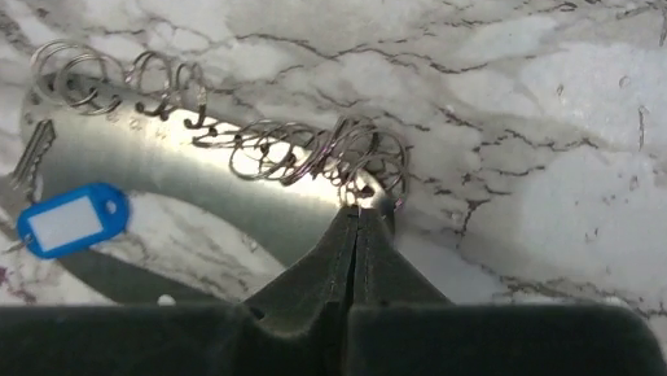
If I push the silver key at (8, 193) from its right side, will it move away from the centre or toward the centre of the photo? away from the centre
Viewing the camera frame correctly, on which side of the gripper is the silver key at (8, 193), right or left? left
